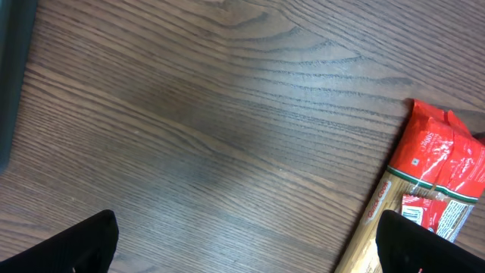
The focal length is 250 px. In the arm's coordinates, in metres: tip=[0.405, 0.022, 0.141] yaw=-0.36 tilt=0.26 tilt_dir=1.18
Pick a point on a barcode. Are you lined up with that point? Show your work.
Barcode: pixel (411, 211)
Where the gripper would land: (241, 142)
Error right in the picture ≈ 0.150 m
Error up in the picture ≈ -0.054 m
Picture right, in the arm's axes = (cos(yaw), sin(yaw)) = (cos(-0.36), sin(-0.36)) = (0.936, -0.352)
Picture up, in the arm's axes = (-sin(yaw), cos(yaw)) = (0.352, 0.936)
Move = error right · picture right + error up · picture up = 0.150 · (0.936, -0.352) + (-0.054) · (0.352, 0.936) = (0.121, -0.103) m
Target = tip + move = (0.405, 0.022) + (0.121, -0.103) = (0.526, -0.081) m
Distance to move = √(0.121² + (-0.103)²) = 0.159 m
Lined up (within 0.02 m)? 0.159 ≥ 0.02, so no
